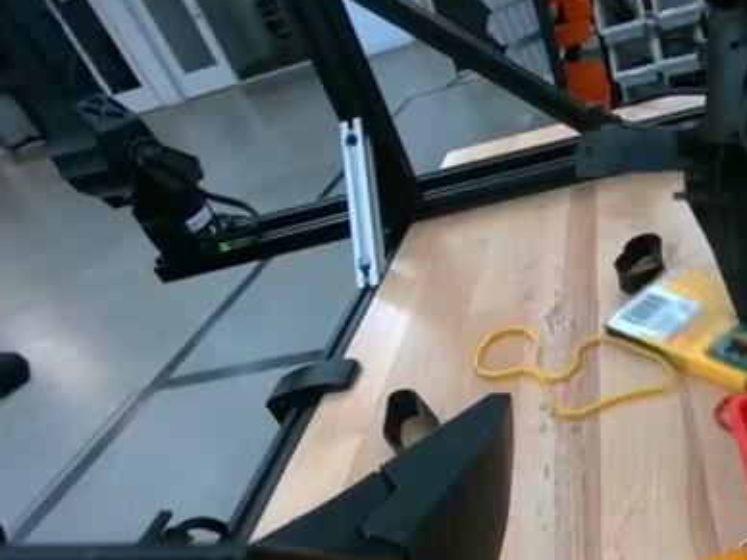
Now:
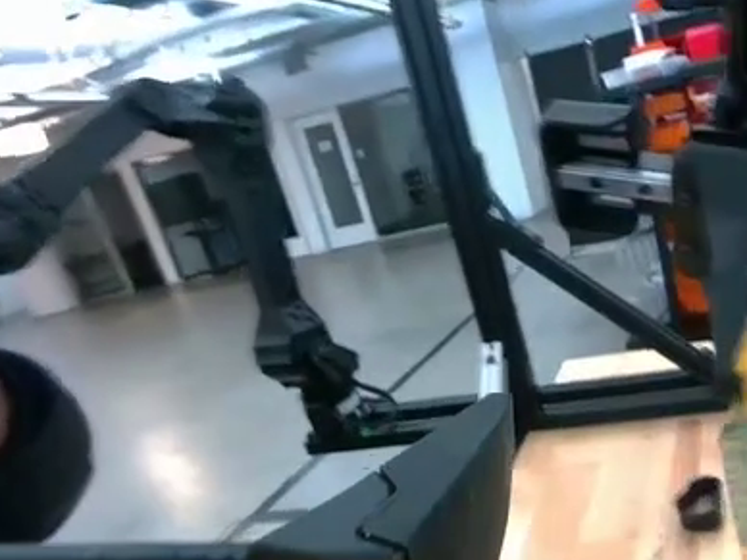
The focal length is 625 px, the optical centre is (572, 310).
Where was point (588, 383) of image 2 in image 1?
[471, 165]
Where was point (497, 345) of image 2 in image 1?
[357, 122]
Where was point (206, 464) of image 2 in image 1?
[89, 344]
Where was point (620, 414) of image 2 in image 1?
[509, 190]
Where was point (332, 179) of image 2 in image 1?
[165, 13]
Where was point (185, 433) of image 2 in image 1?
[56, 316]
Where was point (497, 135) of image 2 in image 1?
out of view
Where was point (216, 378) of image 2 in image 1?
[79, 254]
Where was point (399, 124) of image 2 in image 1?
out of view
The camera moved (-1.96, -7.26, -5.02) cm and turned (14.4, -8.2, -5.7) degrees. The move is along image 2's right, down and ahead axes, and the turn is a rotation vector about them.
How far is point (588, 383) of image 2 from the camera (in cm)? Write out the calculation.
Match in image 1: (471, 165)
Lens distortion: small
With the camera's turn undone = (471, 165) rotated by (-14.4, 8.2, 5.7) degrees = (570, 321)
Shift in y = 321 − 383 = -62 px
Pixels from centre = 321 − 310 = 11 px
Depth = (focal length × move down − pixels from centre × move ahead) ÷ shift = (625 × (-7.26) − 11 × (-5.02)) ÷ (-62) = (-4537.5 − (-55.22)) ÷ (-62) = -4482.28 ÷ (-62) = 72.3 cm
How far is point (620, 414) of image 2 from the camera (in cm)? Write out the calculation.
Match in image 1: (509, 190)
Lens distortion: small
With the camera's turn undone = (509, 190) rotated by (-14.4, 8.2, 5.7) degrees = (604, 348)
Shift in y = 348 − 414 = -66 px
Pixels from centre = 348 − 310 = 38 px
Depth = (focal length × move down − pixels from centre × move ahead) ÷ shift = (625 × (-7.26) − 38 × (-5.02)) ÷ (-66) = (-4537.5 − (-190.76)) ÷ (-66) = -4346.74 ÷ (-66) = 65.9 cm
